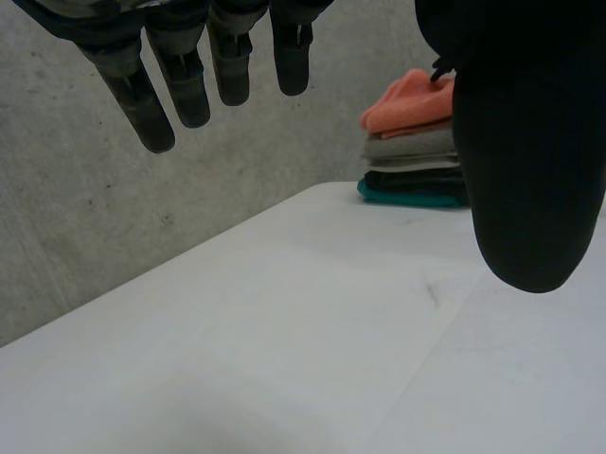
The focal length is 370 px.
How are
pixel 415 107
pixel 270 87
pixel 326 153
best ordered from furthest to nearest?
pixel 326 153
pixel 270 87
pixel 415 107

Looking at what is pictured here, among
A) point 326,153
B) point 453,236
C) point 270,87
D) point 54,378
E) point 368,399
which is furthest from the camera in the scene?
point 326,153

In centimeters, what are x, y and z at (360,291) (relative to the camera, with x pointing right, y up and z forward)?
(6.6, -7.2, 43.6)

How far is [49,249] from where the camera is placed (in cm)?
57.5

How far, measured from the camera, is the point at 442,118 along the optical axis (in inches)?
22.14

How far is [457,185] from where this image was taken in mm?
573

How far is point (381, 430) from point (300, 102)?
0.833 metres

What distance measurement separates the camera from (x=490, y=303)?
1.187ft

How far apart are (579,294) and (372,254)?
0.240m

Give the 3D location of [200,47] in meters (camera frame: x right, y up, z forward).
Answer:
(-0.206, 0.363, 0.733)

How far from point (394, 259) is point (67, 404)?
400 millimetres

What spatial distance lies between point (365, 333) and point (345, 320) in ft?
0.109

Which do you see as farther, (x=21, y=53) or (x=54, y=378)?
(x=21, y=53)

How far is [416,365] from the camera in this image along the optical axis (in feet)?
1.015

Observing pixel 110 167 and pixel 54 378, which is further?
pixel 110 167

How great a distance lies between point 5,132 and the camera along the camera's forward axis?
52.5 cm

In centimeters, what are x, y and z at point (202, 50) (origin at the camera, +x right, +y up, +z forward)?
(-20.3, 35.9, 73.6)

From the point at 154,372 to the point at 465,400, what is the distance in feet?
0.974

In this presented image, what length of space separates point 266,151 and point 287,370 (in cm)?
62.7

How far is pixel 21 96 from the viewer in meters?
0.536

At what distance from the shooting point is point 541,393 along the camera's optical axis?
25.7 centimetres

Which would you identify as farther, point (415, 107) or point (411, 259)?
point (415, 107)

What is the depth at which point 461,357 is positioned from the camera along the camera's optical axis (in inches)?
12.05
